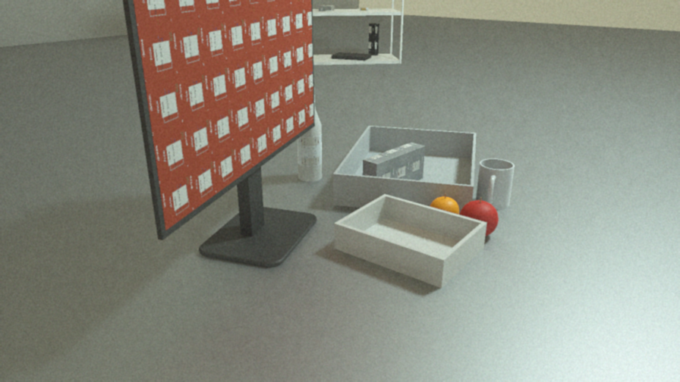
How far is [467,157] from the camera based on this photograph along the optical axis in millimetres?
1485

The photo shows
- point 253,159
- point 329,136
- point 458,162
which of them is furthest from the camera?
point 329,136

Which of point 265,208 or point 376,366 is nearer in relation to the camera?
point 376,366

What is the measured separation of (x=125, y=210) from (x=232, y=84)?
1.554 ft

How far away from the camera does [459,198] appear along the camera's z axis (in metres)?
1.119

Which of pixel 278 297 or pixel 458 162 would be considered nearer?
pixel 278 297

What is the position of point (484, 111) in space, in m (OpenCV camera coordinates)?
(0.539, -0.299, 1.986)

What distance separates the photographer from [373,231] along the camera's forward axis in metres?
1.070

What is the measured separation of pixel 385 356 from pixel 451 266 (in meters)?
0.233

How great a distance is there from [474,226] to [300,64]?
0.496 metres

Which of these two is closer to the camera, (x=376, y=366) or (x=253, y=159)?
(x=376, y=366)

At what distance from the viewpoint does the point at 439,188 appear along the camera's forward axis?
1.121 metres

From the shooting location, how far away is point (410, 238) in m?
1.043

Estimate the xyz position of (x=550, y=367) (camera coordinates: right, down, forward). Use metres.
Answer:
(0.281, 0.235, 0.711)

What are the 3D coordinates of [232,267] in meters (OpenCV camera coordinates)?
(-0.191, 0.136, 0.948)

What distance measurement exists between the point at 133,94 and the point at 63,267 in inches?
57.38

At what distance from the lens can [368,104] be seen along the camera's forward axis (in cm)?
208.5

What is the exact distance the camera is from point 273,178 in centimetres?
134.8

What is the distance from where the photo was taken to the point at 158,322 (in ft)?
2.624

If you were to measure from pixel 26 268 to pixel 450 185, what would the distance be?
0.817m

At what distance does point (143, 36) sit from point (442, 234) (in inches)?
25.91

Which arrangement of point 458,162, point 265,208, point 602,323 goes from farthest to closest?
point 458,162 → point 265,208 → point 602,323

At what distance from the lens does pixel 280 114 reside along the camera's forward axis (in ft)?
3.505
